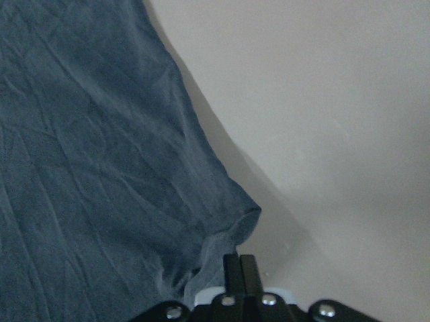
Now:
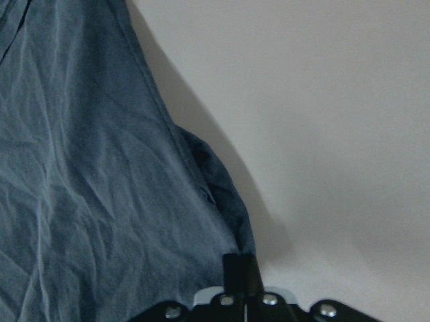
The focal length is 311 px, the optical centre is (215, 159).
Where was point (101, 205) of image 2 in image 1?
out of view
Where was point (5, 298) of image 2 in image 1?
out of view
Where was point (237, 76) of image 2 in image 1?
out of view
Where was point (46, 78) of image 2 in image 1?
out of view
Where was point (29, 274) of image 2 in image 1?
out of view
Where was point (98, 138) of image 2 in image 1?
out of view
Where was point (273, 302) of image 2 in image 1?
on the gripper
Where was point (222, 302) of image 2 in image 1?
on the gripper
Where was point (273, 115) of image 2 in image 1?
out of view
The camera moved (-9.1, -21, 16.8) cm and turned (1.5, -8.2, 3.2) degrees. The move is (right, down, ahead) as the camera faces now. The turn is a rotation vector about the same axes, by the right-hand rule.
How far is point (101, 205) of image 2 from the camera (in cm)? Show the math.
Same point in image 1: out of view, so can't triangulate
Estimated depth ≈ 20.7 cm
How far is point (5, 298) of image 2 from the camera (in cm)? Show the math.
Same point in image 1: out of view, so can't triangulate
Estimated depth ≈ 24.2 cm
